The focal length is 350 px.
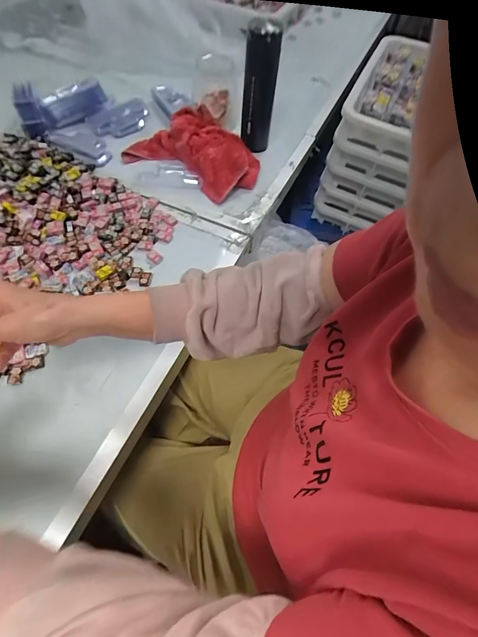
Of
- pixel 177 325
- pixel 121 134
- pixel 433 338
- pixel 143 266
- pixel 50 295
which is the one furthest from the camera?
pixel 121 134

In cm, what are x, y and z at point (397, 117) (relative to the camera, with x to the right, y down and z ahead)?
(34.0, -43.2, 74.4)

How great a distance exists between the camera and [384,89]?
793mm

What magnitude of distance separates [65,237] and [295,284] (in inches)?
16.98

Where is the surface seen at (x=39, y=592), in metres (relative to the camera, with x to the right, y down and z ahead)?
(-0.121, 0.167, 0.211)

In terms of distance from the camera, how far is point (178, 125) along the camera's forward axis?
2.322 feet

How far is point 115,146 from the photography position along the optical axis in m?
0.734

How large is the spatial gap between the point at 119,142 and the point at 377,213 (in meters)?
0.639

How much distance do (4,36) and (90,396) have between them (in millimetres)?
1082

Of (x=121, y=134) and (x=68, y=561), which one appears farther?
(x=121, y=134)

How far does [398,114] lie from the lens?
0.745m

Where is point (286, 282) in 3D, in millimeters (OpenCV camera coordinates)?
(49, -36, 356)

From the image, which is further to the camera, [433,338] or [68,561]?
[68,561]

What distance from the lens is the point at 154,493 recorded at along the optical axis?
0.501 m

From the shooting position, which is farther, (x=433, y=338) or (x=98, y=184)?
(x=98, y=184)

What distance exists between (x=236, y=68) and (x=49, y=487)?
852 millimetres

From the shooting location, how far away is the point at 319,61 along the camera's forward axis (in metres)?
1.115

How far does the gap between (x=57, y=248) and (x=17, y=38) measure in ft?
2.605

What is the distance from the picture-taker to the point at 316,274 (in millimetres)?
346

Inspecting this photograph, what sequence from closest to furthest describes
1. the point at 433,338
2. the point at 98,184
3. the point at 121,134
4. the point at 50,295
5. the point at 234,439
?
the point at 433,338 → the point at 50,295 → the point at 234,439 → the point at 98,184 → the point at 121,134

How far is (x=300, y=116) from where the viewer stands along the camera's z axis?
0.994 m

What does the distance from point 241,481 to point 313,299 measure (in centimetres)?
23.9

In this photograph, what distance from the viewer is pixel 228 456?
490 mm
